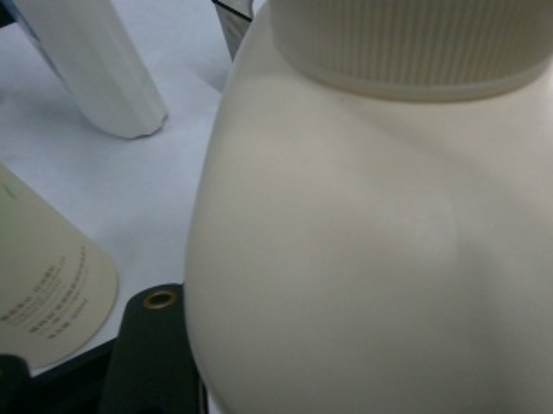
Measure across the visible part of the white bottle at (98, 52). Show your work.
Physical span ≈ 5.8 cm
Edges: (61, 79), (126, 33)
Span in the image = √((126 - 61)² + (79 - 33)²) = 80 px
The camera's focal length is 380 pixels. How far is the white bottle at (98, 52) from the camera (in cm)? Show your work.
Distance from the camera = focal length × physical span / span in the image = 380 × 5.8 / 80 = 27.6 cm
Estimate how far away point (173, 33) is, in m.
0.389
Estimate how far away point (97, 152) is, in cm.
30.1
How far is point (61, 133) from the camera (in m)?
0.314
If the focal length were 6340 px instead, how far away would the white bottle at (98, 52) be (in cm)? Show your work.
Distance from the camera = focal length × physical span / span in the image = 6340 × 5.8 / 80 = 459.6 cm
